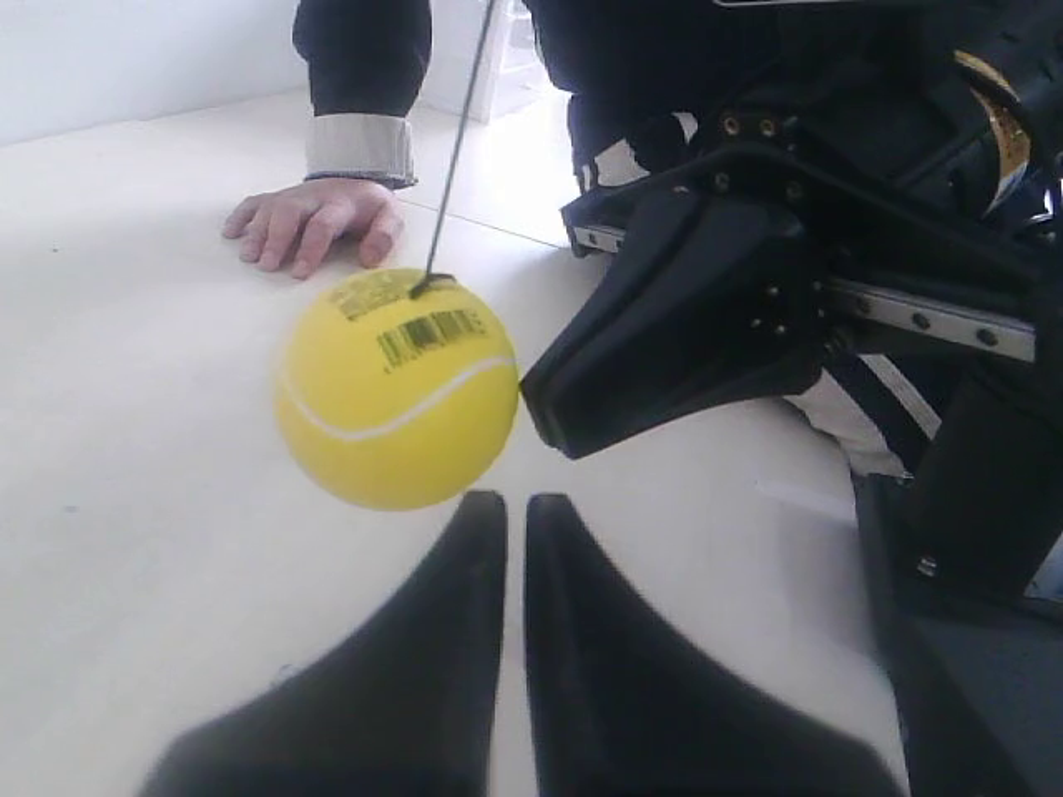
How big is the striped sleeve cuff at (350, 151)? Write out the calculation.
True size ≈ 8.5 cm
Edges: (308, 151), (411, 151)
Size in the image = 411 − 308 = 103 px
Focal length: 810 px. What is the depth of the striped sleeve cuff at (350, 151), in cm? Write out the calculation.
Distance = focal length × true size / size in the image = 810 × 8.5 / 103 = 66.8 cm
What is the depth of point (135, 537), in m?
0.336
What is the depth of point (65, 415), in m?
0.396
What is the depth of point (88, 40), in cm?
73.1
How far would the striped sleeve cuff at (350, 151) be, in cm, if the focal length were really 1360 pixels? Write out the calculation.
Distance = focal length × true size / size in the image = 1360 × 8.5 / 103 = 112.2 cm
